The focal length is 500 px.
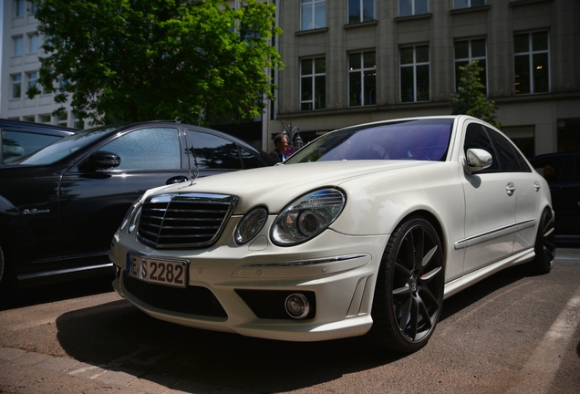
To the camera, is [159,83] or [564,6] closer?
[159,83]

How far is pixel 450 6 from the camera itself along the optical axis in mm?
22172

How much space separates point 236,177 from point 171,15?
51.8ft

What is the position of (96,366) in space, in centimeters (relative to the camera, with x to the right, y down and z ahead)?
(-104, 91, 269)

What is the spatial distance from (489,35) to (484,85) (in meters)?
2.12

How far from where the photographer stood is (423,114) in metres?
22.0

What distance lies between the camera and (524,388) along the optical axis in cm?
232

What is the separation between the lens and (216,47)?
16766 millimetres

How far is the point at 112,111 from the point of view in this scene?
17.1 metres

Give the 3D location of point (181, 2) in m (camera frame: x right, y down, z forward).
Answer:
(-3.78, -6.81, 17.45)

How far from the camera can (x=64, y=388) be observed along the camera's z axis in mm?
2377

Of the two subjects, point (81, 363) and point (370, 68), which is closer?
point (81, 363)

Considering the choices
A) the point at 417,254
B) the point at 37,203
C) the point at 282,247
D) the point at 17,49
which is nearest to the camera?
the point at 282,247

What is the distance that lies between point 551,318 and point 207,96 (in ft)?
49.4

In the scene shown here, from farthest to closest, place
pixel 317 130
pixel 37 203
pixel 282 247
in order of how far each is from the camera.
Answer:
pixel 317 130
pixel 37 203
pixel 282 247

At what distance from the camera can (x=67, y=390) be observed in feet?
7.72

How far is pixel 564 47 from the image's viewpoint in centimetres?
2022

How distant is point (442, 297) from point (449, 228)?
17.2 inches

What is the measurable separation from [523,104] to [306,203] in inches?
834

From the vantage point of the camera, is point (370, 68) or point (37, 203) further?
point (370, 68)

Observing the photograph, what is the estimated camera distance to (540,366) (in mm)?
2594

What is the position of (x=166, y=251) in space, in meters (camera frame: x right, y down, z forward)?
(-0.67, 0.29, 2.70)

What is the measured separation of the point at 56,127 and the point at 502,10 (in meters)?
20.8
